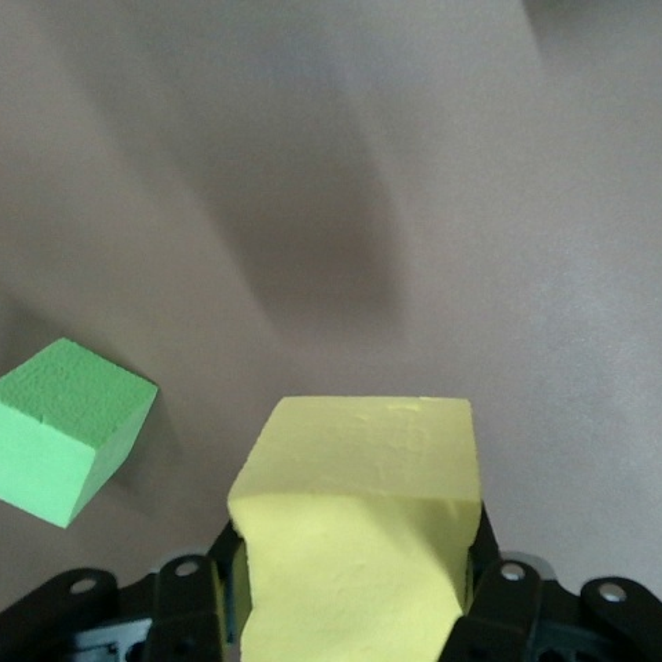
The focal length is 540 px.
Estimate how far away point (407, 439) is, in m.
0.151
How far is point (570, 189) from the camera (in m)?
0.240
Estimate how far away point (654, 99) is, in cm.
22.3
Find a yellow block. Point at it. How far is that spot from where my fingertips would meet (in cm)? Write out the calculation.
Where the fingertips would meet: at (363, 539), depth ≈ 16.4 cm
Yellow block: at (355, 502), depth ≈ 12.3 cm
Ahead = object depth - fingertip depth = 12.3 - 16.4 = -4.1 cm
Right of the fingertips ≈ 0.1 cm
Down from the fingertips ≈ -2.4 cm
Distance = √(ahead² + right² + down²) = √((-4.1)² + 0.1² + (-2.4)²) = 4.8 cm
